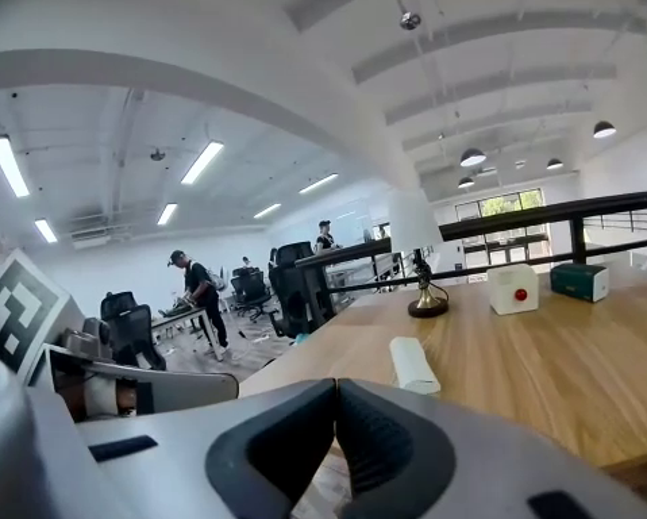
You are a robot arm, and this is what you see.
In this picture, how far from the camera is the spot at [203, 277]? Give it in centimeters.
Along the camera's viewing axis, the spot at [203, 277] is 282.6 cm out.
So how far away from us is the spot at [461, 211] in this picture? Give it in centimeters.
In camera coordinates, the spot at [461, 211] has a depth of 523.9 cm.
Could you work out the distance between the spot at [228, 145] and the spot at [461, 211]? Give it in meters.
Going straight from the spot at [228, 145] to the spot at [461, 211] covers 6.116 m.
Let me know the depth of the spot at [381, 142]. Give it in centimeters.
Looking through the camera, the spot at [381, 142] is about 347.6 cm away.
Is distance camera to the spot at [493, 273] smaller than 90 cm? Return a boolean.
True
